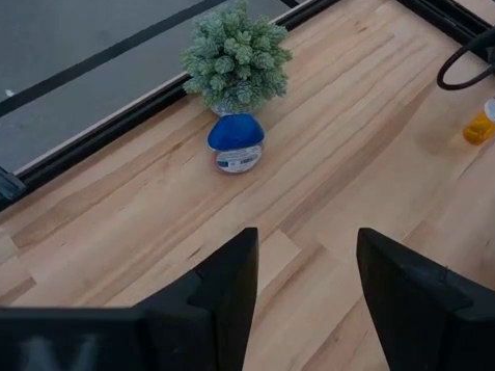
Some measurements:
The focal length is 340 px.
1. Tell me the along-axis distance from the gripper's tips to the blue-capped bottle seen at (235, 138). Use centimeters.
30.3 cm along the approach axis.
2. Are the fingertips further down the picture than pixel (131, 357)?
No.
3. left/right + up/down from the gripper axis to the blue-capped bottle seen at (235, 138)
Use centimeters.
The gripper should go 6.6 cm left and 2.8 cm down.
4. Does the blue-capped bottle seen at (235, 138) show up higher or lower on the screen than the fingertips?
The blue-capped bottle seen at (235, 138) is higher in the photo.
